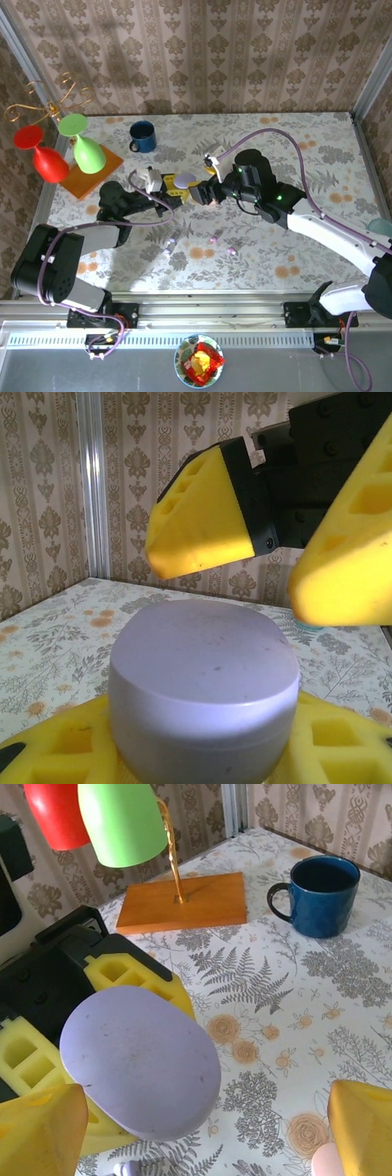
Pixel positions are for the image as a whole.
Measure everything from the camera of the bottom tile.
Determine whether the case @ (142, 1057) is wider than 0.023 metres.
Yes.
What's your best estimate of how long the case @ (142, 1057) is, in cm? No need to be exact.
6 centimetres.
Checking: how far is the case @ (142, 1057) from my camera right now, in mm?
104 millimetres.
